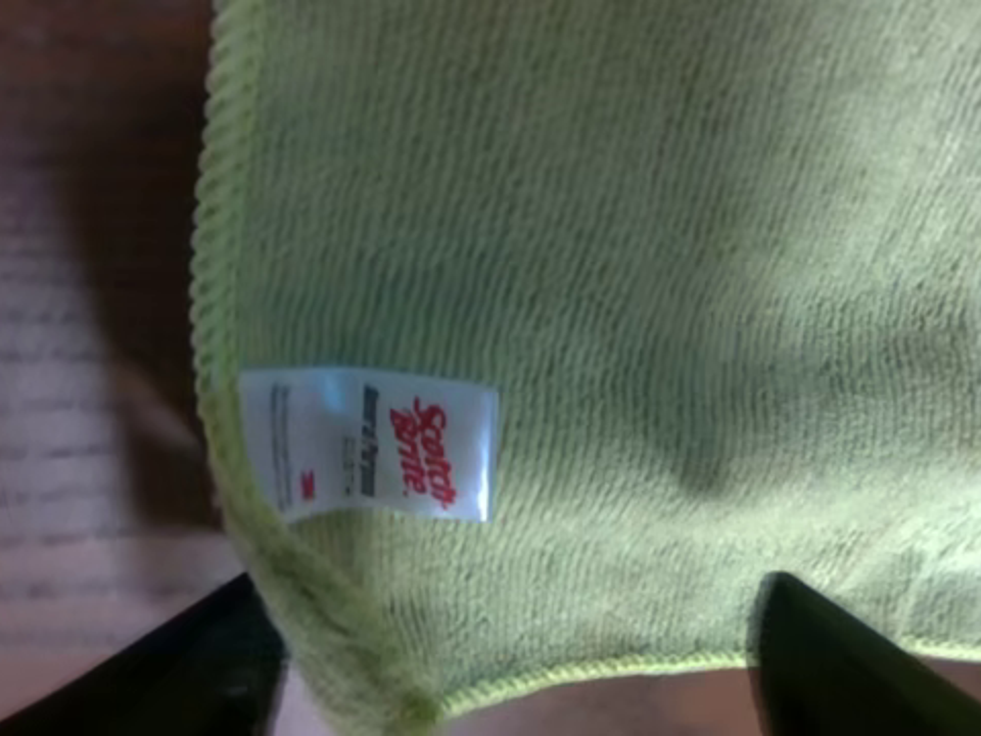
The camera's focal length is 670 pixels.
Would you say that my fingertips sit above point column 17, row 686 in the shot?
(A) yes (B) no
A
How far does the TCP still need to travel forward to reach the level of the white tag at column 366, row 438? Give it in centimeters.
1.3 cm.
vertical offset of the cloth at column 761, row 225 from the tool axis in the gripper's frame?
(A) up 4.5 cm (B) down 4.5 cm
A
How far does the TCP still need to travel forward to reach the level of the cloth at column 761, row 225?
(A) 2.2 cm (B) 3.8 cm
B
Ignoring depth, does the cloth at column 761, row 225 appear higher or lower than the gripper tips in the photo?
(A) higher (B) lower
A
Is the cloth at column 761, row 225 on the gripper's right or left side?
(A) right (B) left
A
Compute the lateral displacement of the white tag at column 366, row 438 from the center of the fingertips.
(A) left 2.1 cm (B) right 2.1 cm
A
